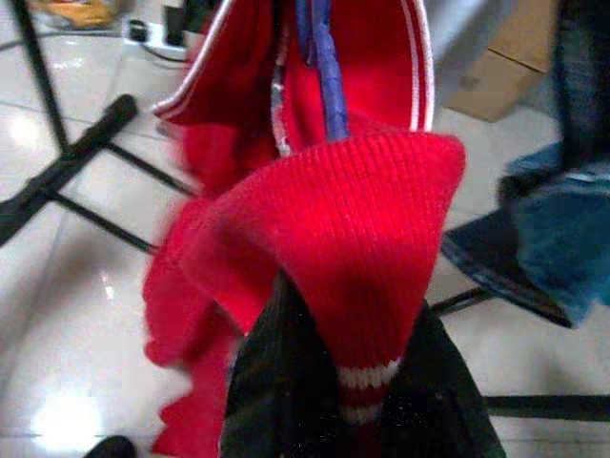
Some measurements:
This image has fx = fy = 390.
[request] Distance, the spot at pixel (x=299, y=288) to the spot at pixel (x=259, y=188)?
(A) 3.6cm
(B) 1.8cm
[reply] B
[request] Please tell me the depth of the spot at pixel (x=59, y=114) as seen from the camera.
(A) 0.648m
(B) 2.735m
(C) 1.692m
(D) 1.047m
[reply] A
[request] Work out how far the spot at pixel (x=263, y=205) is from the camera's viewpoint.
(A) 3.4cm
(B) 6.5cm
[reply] B
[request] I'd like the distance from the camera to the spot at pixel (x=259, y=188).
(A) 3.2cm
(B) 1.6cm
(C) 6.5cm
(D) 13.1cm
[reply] C
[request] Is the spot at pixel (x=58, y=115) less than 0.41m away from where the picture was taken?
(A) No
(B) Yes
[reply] A
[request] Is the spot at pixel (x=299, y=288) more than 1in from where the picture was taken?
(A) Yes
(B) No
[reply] A
